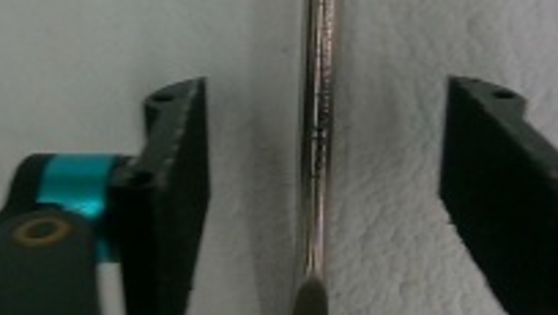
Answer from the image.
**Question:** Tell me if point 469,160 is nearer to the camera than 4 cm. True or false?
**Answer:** false

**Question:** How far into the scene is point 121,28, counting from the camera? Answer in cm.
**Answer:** 11.0 cm

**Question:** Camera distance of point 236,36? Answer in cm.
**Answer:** 11.0 cm

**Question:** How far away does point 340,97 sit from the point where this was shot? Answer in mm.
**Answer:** 114 mm

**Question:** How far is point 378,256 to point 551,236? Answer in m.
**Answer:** 0.059 m

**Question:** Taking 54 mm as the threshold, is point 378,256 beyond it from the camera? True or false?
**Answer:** true

